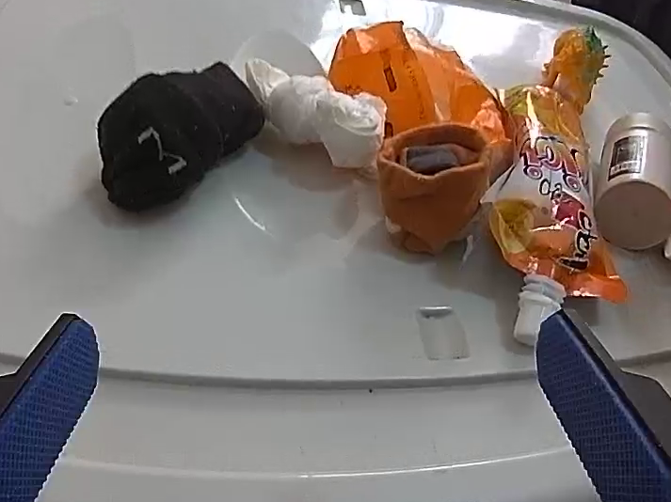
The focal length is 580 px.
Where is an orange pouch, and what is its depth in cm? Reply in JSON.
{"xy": [555, 203], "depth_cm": 24.7}
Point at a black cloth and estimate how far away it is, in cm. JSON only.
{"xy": [176, 142], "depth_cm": 23.1}
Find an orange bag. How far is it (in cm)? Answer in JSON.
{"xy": [400, 78], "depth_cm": 30.4}
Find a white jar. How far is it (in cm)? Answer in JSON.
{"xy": [637, 180], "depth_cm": 26.6}
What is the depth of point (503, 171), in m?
0.264
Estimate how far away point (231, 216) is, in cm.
25.5
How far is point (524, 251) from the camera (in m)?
0.235
